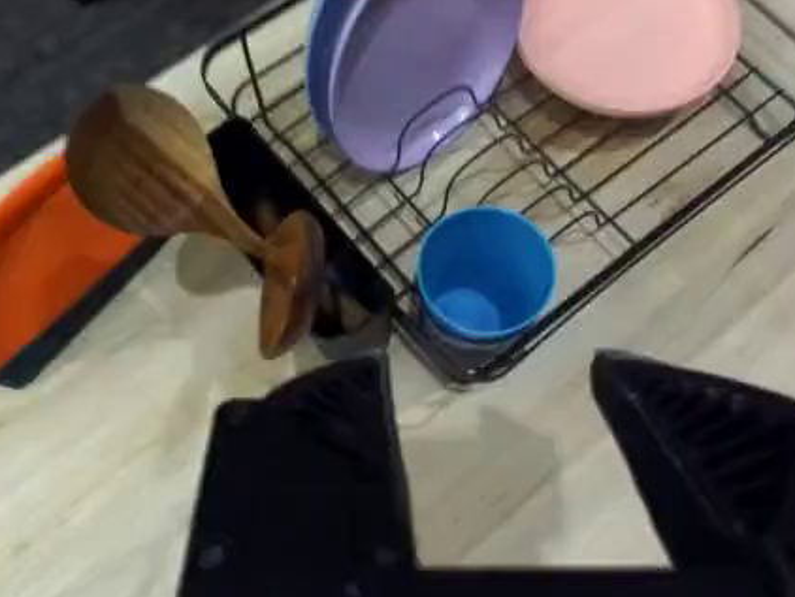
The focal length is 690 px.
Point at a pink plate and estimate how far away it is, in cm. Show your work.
Pixel: (633, 38)
Opposite edges: (519, 50), (737, 50)
Size in pixels = 737 - 519 = 218 px
Real size ≈ 16.8 cm
Depth = focal length · real size / size in pixels = 690 · 16.8 / 218 = 53.2 cm
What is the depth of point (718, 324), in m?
0.513
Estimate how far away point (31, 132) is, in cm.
161.1
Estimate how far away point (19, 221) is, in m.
0.449
